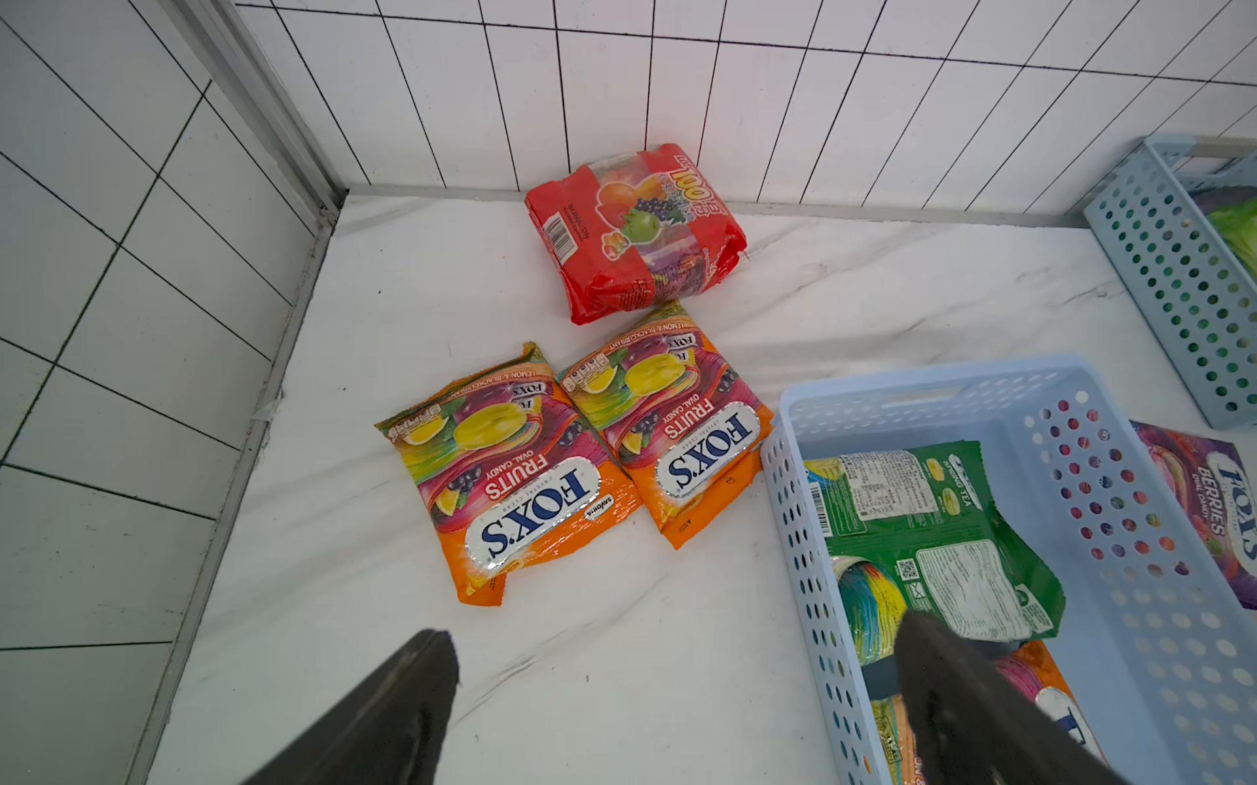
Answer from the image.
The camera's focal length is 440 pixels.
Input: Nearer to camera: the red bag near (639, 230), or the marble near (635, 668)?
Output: the marble
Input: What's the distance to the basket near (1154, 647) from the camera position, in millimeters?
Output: 296 millimeters
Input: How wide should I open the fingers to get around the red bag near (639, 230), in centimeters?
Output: 15.1 centimeters
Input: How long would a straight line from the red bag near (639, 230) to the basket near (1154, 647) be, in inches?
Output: 18.1 inches
